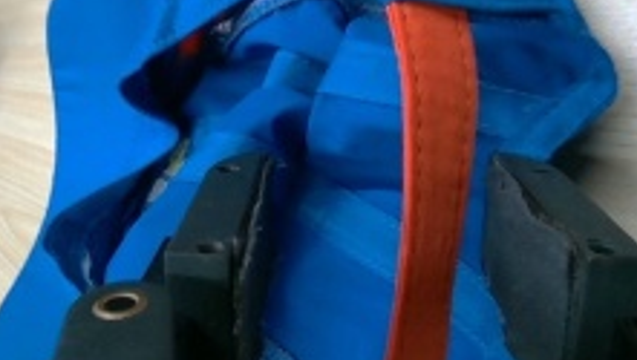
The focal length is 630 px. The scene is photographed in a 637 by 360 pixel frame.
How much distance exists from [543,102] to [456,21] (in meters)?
0.031

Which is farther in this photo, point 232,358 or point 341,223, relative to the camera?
point 341,223

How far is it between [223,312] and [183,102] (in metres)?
0.159

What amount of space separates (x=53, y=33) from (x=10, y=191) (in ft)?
0.400

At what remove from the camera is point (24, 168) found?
330mm

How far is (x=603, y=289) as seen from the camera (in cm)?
6.7

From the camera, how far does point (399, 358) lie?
89 millimetres

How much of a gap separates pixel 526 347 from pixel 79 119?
219 millimetres

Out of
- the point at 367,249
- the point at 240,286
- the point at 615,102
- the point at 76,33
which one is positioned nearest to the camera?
the point at 240,286

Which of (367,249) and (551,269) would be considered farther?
(367,249)

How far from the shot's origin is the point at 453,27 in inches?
3.49

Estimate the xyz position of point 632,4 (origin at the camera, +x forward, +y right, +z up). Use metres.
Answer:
(0.125, 0.064, 0.036)

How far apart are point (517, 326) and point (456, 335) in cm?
2.1

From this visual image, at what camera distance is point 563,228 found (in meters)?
0.073

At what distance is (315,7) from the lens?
16.4cm

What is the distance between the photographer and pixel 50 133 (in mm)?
319

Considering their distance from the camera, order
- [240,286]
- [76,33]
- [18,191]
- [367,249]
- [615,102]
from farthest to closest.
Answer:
1. [18,191]
2. [76,33]
3. [367,249]
4. [615,102]
5. [240,286]

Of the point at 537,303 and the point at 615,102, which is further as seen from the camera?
the point at 615,102

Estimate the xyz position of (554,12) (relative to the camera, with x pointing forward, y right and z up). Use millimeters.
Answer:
(97, 37, 26)

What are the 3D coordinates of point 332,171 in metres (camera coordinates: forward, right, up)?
(0.137, 0.003, 0.002)

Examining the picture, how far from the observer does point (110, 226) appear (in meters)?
0.224

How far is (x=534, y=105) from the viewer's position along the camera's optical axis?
112 mm
